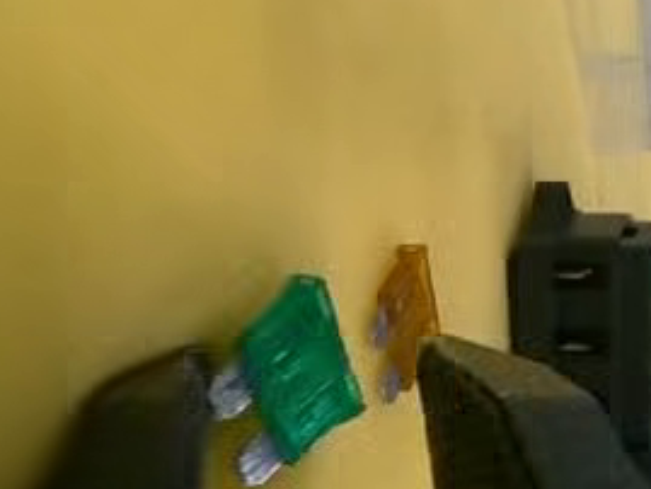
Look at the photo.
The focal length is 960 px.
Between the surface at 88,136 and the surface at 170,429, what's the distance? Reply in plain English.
Taking depth into account, the surface at 88,136 and the surface at 170,429 are 2.6 cm apart.
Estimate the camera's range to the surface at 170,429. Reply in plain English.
The surface at 170,429 lies at roughly 7.4 cm from the camera.
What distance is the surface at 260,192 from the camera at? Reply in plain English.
Seen from the camera, the surface at 260,192 lies at a depth of 10.7 cm.
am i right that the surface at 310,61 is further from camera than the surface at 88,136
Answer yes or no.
yes
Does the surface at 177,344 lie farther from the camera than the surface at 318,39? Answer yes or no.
no
